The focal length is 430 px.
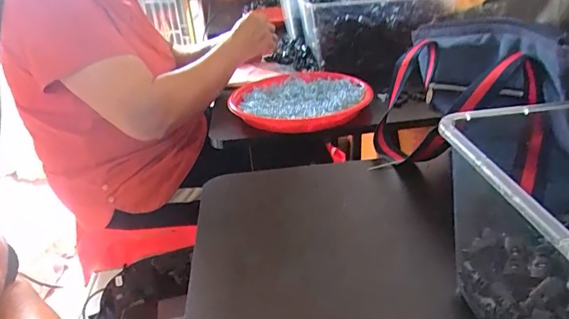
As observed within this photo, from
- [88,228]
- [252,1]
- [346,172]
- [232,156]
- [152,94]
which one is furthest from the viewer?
[252,1]

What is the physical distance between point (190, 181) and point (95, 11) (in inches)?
14.69

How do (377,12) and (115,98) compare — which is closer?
(115,98)

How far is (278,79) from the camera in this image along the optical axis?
83.8 cm

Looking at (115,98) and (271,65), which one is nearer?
(115,98)

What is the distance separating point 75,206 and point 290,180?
585mm

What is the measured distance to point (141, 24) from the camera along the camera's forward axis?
3.175 ft

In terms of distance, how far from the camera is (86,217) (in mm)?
931

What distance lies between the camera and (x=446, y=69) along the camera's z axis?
0.562 m

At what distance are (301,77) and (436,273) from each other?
0.473 metres

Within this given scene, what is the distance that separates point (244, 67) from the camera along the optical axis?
3.344 feet

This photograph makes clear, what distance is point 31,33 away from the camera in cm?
74.9

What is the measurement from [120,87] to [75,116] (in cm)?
11.4

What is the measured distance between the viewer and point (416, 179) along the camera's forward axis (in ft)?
1.777

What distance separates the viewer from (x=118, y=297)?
0.725 metres

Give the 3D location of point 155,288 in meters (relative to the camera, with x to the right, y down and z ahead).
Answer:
(-0.222, 0.223, 0.742)

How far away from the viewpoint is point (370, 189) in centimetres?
55.6

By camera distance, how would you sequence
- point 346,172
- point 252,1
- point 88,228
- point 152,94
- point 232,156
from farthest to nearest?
1. point 252,1
2. point 88,228
3. point 232,156
4. point 152,94
5. point 346,172

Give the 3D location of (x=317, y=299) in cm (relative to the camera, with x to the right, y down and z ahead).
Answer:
(4.4, 18.8, 57.7)

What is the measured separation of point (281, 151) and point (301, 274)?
19.9cm

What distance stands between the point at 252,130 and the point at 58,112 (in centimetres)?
38.1

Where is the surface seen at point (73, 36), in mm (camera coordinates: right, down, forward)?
(-369, -214, 751)

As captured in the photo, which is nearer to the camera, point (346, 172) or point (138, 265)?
point (346, 172)
